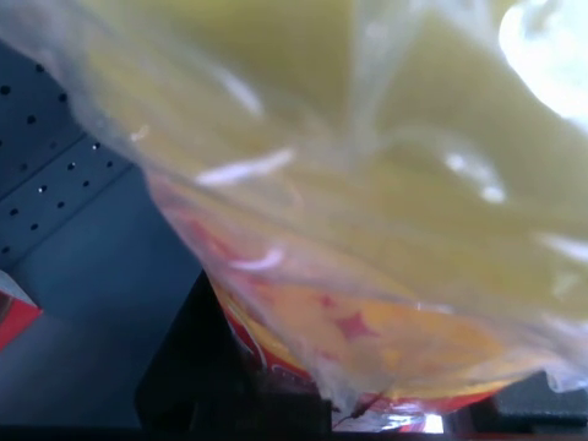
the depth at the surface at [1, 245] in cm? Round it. roughly 29 centimeters
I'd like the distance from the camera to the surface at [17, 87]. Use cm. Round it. roughly 24 centimeters
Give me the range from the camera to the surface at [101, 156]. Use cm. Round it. roughly 32 centimeters
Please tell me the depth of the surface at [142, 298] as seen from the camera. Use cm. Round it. roughly 29 centimeters
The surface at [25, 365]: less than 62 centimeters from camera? yes
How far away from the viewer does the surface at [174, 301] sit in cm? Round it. roughly 29 centimeters
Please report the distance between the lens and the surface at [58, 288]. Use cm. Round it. roughly 29 centimeters
